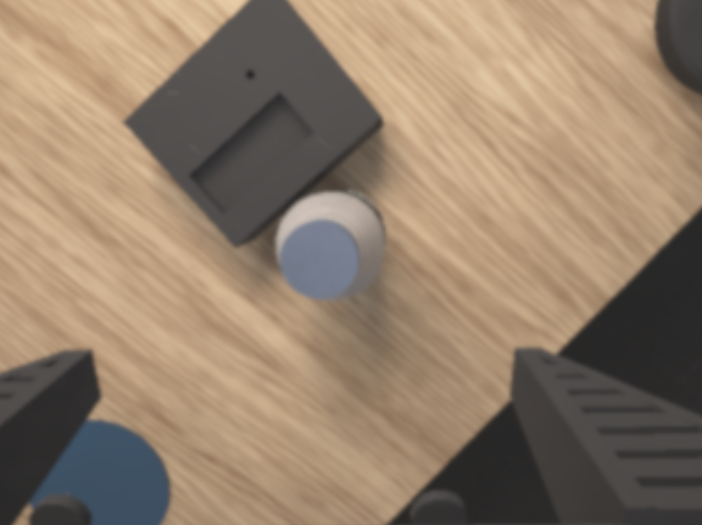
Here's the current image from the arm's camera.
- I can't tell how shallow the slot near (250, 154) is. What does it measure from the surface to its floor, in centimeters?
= 0.8
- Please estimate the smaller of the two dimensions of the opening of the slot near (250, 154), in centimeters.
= 2.7
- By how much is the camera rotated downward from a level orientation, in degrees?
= 81
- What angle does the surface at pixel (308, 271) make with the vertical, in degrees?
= 90
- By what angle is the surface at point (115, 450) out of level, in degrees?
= 0
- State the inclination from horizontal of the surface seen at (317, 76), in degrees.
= 0
